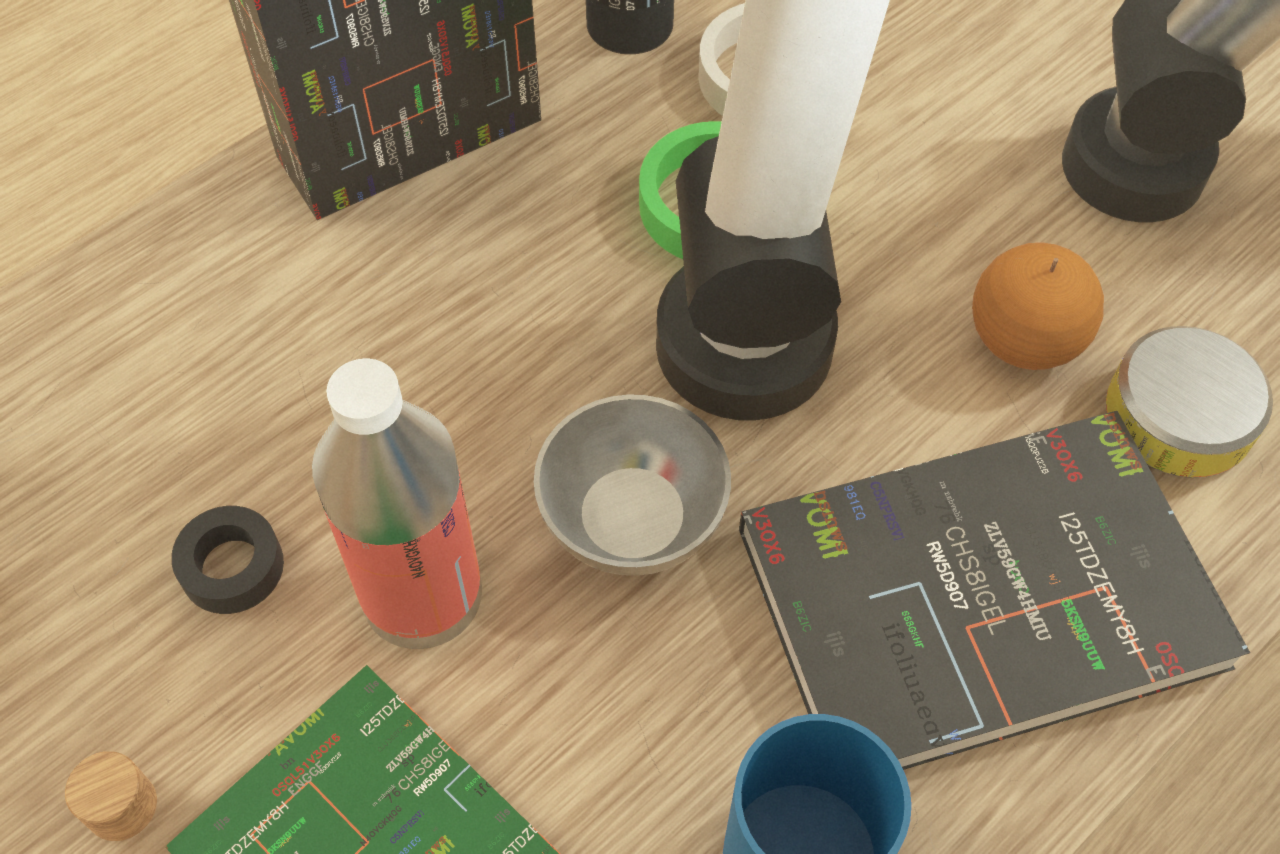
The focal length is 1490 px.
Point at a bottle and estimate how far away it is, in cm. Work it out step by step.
Position in the image: (397, 509)
Edge pixels: (330, 524), (460, 481)
Size in pixels = √((460 - 330)² + (524 - 481)²) = 137 px
Physical size ≈ 6.2 cm
Depth = focal length × physical size / size in pixels = 1490 × 6.2 / 137 = 67.4 cm
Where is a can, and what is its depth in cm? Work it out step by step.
Position in the image: (1191, 400)
Edge pixels: (1123, 356), (1252, 446)
Size in pixels = √((1252 - 1123)² + (446 - 356)²) = 157 px
Physical size ≈ 8.4 cm
Depth = focal length × physical size / size in pixels = 1490 × 8.4 / 157 = 79.7 cm
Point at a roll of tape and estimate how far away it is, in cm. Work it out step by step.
Position in the image: (214, 535)
Edge pixels: (203, 512), (251, 607)
Size in pixels = √((251 - 203)² + (607 - 512)²) = 106 px
Physical size ≈ 5.9 cm
Depth = focal length × physical size / size in pixels = 1490 × 5.9 / 106 = 82.9 cm
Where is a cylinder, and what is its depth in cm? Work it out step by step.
Position in the image: (111, 796)
Edge pixels: (79, 764), (143, 828)
Size in pixels = √((143 - 79)² + (828 - 764)²) = 91 px
Physical size ≈ 4.4 cm
Depth = focal length × physical size / size in pixels = 1490 × 4.4 / 91 = 72.0 cm
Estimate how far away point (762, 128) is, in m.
0.683
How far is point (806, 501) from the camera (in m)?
0.803
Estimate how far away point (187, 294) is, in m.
0.901
